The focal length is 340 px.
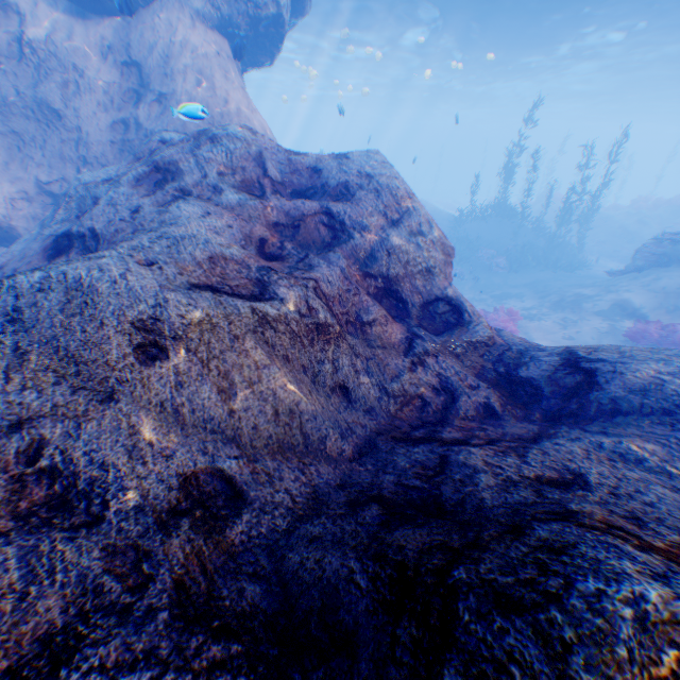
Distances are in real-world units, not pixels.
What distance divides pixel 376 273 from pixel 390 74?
38939 millimetres

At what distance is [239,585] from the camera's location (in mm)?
1740

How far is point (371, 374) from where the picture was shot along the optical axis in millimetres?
4109

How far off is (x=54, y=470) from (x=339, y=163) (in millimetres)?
6485

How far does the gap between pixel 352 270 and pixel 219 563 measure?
3.96 meters

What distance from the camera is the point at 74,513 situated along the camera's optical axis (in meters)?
1.84

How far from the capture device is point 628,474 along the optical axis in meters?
2.70

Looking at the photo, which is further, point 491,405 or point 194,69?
point 194,69

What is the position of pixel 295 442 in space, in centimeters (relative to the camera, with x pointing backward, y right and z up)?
(-289, -37, -87)

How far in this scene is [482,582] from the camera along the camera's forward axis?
1200mm

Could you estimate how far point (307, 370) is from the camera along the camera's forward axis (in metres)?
3.59

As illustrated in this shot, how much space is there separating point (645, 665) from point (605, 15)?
28.5 m

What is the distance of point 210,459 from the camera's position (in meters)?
2.38

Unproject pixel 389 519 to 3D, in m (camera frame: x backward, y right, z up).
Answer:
(-2.14, 0.31, -1.13)

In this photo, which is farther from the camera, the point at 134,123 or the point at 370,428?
the point at 134,123

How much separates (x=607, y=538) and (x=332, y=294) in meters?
3.48

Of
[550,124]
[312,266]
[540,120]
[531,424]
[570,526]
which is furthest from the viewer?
[550,124]

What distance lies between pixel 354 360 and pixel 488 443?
1621mm

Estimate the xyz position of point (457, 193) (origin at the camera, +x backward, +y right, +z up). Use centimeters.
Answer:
(-6825, 2357, 2933)

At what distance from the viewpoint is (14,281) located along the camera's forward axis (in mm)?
2627

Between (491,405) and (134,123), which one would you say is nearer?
(491,405)

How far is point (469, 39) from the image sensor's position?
23156 millimetres

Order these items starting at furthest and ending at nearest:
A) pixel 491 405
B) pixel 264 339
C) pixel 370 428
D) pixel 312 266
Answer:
pixel 312 266 → pixel 491 405 → pixel 370 428 → pixel 264 339
